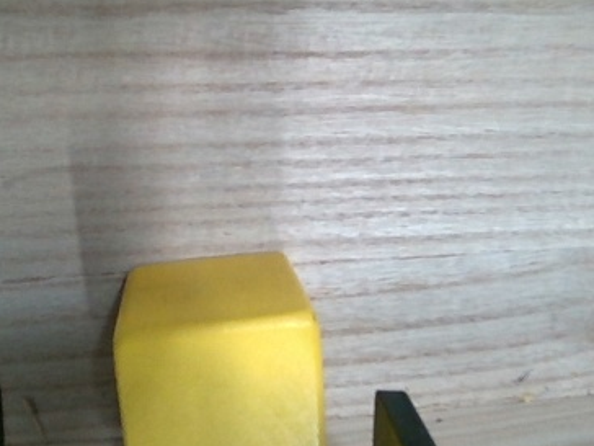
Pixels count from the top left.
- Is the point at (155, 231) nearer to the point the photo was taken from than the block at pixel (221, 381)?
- No.
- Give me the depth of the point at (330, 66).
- Around 18.2 centimeters.
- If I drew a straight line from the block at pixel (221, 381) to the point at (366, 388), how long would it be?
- About 7.7 centimeters, straight-line.
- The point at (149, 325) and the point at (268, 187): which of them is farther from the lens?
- I'd go with the point at (268, 187).
